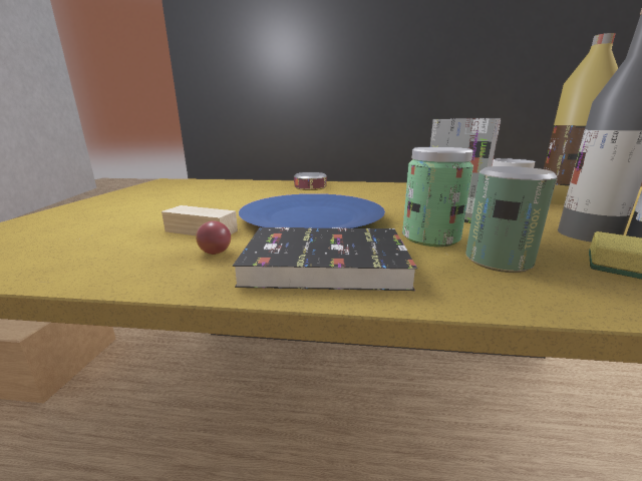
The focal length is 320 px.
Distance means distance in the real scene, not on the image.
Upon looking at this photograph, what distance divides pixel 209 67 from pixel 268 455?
47.19 inches

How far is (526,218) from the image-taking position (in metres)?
0.331

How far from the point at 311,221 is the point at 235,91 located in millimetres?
741

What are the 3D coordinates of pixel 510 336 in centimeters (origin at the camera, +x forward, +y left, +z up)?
(26.6, -15.9, -8.1)

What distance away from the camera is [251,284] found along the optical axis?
12.78 inches

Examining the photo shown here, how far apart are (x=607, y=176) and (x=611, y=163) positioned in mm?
17

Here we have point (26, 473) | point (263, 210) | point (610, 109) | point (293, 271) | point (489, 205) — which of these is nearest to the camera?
point (293, 271)

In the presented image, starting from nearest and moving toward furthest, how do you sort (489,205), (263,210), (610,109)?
(489,205) < (610,109) < (263,210)

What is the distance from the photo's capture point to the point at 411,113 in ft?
3.308

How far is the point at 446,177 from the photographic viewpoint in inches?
15.51

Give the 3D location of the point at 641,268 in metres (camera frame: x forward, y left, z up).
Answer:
(0.338, -0.344, -0.030)

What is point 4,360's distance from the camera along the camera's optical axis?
3.300 feet

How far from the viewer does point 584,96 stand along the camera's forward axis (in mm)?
589

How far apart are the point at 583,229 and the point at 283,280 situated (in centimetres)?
43.7

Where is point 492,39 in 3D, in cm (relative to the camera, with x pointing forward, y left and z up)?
(91.8, -49.7, 58.5)

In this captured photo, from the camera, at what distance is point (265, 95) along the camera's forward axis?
1.037 metres

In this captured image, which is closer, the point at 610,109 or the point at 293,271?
the point at 293,271

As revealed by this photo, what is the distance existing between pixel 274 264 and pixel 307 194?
14.60 inches

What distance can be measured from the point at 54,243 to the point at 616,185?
0.773 meters

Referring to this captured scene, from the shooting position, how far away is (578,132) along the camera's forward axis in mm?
607

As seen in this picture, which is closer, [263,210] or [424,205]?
[424,205]

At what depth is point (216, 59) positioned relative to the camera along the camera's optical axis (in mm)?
1016

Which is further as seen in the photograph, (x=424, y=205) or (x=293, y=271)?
(x=424, y=205)
